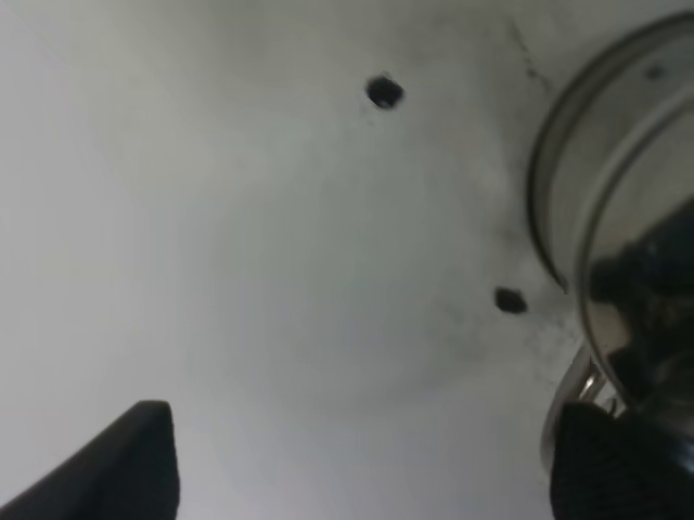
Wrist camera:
- farther from camera: the point at (374, 146) than the point at (127, 211)?
Options: Yes | No
- No
- Please tell me whether the point at (374, 503) or the point at (689, 31) is farther from the camera.
Options: the point at (689, 31) | the point at (374, 503)
- the point at (374, 503)
- Let me know the depth of the point at (102, 251).
Options: 22.2 in | 46.5 in | 5.1 in | 10.6 in
- 10.6 in
- Give me the range from the camera to the point at (318, 174).
Options: 5.2 in | 9.1 in
- 9.1 in
- distance from camera to the point at (427, 182)?
Options: 8.7 in | 5.2 in
- 8.7 in
